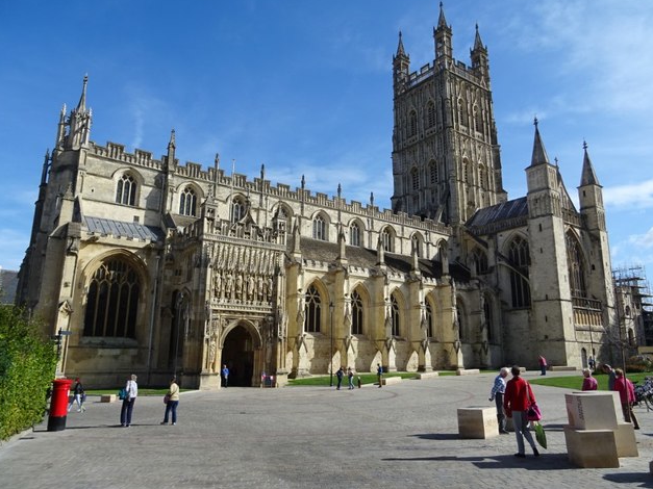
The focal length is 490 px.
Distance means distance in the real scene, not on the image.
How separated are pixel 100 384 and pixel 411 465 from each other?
996 inches

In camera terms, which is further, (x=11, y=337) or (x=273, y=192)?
(x=273, y=192)

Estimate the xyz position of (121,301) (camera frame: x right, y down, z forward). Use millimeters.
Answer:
(-13017, 3603, 31040)

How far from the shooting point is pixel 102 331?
30.1 meters

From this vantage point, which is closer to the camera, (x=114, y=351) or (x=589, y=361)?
(x=114, y=351)

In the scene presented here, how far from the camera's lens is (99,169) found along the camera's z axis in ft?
112

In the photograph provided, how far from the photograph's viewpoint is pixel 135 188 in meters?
35.8

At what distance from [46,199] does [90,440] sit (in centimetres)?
2592

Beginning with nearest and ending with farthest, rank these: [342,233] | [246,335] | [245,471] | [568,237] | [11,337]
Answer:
[245,471]
[11,337]
[246,335]
[342,233]
[568,237]

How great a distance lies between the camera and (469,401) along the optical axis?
66.0 ft

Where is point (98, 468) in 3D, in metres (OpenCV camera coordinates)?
(-4.12, 4.06, 8.85)

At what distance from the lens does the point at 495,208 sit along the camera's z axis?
187ft

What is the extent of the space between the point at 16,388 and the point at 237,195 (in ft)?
97.9

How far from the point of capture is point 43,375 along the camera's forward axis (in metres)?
14.8

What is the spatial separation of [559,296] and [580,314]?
13.7 ft

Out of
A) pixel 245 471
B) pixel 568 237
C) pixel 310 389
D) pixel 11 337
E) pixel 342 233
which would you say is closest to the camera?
pixel 245 471

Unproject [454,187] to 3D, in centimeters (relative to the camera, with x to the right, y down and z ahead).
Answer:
(1524, -675, 5792)

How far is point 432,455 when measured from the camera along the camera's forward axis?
9.81 meters

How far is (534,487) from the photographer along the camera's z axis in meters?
7.33

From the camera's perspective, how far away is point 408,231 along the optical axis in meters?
52.8

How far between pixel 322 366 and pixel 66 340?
17.1 m

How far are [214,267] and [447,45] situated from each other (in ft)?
158

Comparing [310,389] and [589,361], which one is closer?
[310,389]
